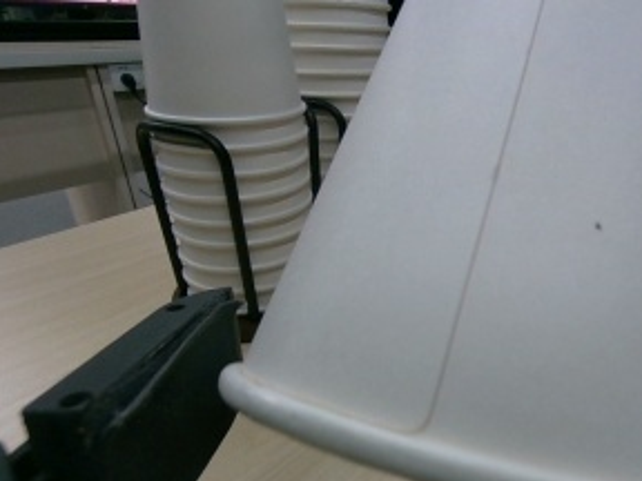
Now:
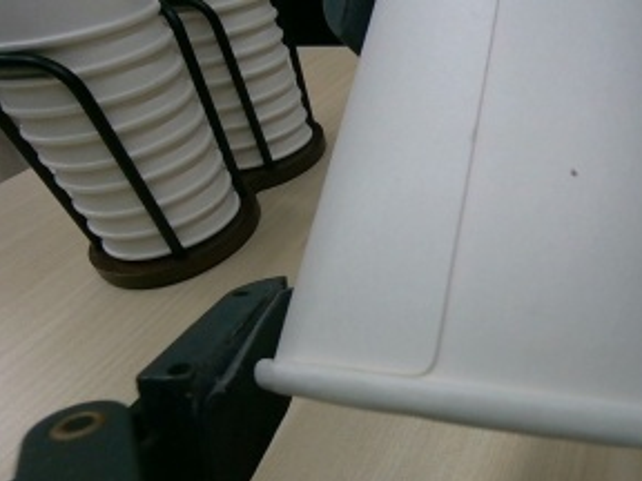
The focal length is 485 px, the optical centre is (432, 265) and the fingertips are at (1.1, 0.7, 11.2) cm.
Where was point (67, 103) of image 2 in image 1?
[210, 170]
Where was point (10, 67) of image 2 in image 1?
[177, 135]
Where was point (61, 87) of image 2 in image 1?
[211, 157]
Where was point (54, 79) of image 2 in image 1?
[209, 149]
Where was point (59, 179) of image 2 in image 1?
[175, 228]
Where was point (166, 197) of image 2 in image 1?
[259, 263]
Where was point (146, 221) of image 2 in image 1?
[235, 280]
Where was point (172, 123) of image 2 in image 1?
[285, 202]
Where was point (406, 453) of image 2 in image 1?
out of view
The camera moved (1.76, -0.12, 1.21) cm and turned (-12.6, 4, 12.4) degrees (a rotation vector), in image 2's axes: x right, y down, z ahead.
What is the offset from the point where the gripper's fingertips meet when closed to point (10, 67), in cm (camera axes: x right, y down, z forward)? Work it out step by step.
Same point in image 1: (177, 135)
Lens distortion: small
Corrected for the turn = (177, 135) rotated by (12.6, -4, -12.4) degrees = (73, 75)
Disparity in x = 73 - 10 = 63 px
Pixels from centre = 73 - 432 = -359 px
Depth = (focal length * move right - pixels from centre * move ahead) / disparity = (485 * 1.76 - (-359) * 1.21) / 63 = (853.6 - (-434.39)) / 63 = 1287.99 / 63 = 20.4 cm
Right of the camera ≈ -18.0 cm
Down from the camera ≈ -8.5 cm
Offset = (right, down, depth) - fingertips = (-18.0, -8.5, 20.4) - (1.1, 0.7, 11.2) = (-19.1, -9.2, 9.2) cm
Would closing now pinch that exact spot? no
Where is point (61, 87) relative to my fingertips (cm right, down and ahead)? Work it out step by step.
Same point in image 1: (211, 157)
Lens distortion: small
Corrected for the turn = (211, 157) rotated by (12.6, -4, -12.4) degrees = (120, 93)
Disparity in x = 120 - 61 = 59 px
Pixels from centre = 120 - 432 = -312 px
Depth = (focal length * move right - pixels from centre * move ahead) / disparity = (485 * 1.76 - (-312) * 1.21) / 59 = (853.6 - (-377.52)) / 59 = 1231.12 / 59 = 20.9 cm
Right of the camera ≈ -16.2 cm
Down from the camera ≈ -7.7 cm
Offset = (right, down, depth) - fingertips = (-16.2, -7.7, 20.9) - (1.1, 0.7, 11.2) = (-17.3, -8.4, 9.7) cm
Would closing now pinch that exact spot? no
